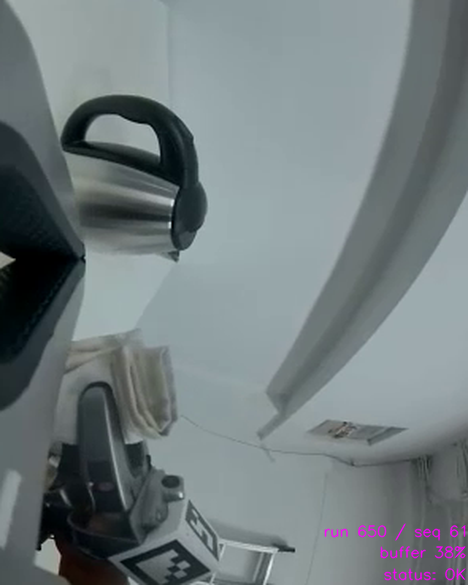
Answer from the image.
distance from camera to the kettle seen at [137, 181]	22.5 cm
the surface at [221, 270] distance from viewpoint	85.4 cm
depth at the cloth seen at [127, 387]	17.9 cm
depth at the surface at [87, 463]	15.3 cm
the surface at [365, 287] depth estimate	76.2 cm
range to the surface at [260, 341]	109.8 cm
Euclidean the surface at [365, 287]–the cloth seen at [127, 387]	78.6 cm
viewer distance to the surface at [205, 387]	159.1 cm
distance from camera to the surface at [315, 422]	127.3 cm
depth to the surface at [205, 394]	164.0 cm
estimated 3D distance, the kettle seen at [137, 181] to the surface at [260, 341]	96.4 cm
